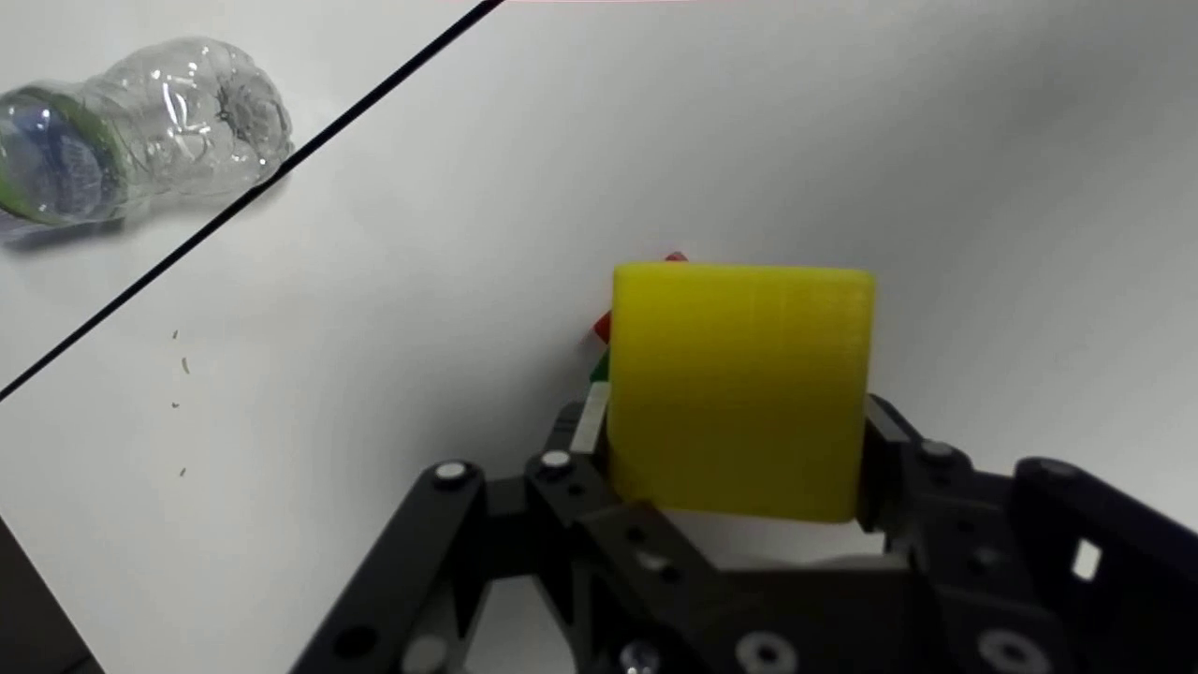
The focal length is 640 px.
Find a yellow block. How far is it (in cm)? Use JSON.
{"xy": [737, 338], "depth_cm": 13.5}
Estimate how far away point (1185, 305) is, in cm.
28.5
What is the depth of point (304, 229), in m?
0.364
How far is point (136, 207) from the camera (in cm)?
36.6
